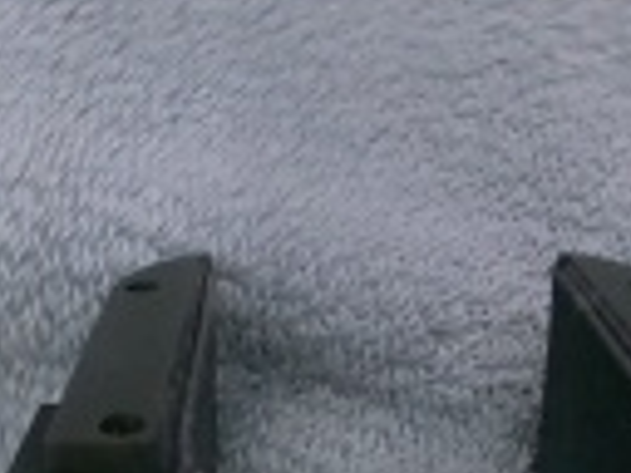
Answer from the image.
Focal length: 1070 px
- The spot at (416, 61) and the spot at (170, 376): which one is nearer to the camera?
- the spot at (170, 376)
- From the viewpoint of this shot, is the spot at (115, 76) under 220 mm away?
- yes
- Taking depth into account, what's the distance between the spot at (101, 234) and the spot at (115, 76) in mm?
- 25 mm
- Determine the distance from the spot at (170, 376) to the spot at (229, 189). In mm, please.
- 35 mm
